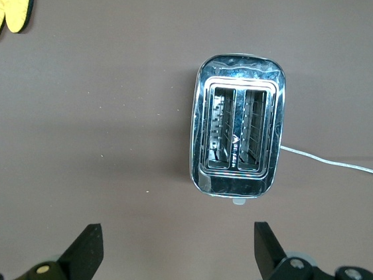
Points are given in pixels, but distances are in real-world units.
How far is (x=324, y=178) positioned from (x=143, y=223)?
47.2 centimetres

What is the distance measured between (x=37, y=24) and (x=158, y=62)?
0.977 ft

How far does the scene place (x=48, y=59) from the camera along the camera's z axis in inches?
24.16

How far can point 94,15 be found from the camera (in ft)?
1.944

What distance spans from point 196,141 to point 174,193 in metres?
0.252

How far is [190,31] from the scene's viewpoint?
0.587 m

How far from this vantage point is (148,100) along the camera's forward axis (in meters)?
0.618

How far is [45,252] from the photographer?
2.293ft

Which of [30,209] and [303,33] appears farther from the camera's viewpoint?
[30,209]

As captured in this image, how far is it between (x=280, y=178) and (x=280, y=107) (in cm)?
26.5

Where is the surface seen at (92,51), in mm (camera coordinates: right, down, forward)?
(-221, -209, 606)

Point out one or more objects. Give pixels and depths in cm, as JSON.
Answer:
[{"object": "toaster", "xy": [239, 136], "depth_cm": 43.2}]

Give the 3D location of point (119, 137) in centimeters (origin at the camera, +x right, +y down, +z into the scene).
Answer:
(-16.3, -0.6, 63.6)

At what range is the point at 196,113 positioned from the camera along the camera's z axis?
0.435m

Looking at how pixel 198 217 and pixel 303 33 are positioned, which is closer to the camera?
pixel 303 33

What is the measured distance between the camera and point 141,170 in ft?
2.124

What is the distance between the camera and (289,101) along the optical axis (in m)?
0.599

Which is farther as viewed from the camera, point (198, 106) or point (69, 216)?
point (69, 216)
